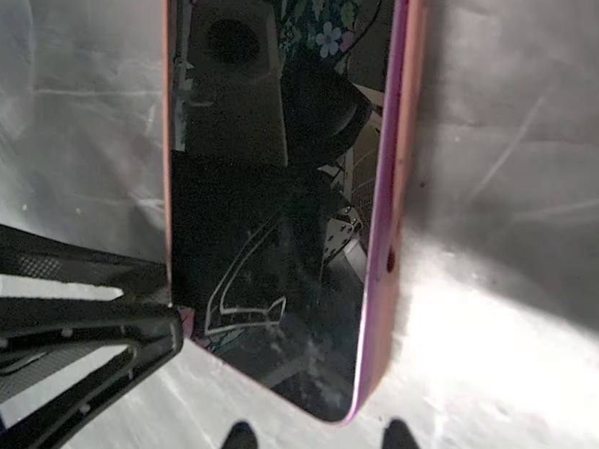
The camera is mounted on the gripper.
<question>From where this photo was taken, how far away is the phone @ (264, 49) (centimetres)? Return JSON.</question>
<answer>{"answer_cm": 11.7}</answer>
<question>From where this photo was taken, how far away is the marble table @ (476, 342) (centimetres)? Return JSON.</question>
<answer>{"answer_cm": 12.2}</answer>
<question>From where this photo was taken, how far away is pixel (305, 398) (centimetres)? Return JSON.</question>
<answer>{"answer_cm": 14.1}</answer>
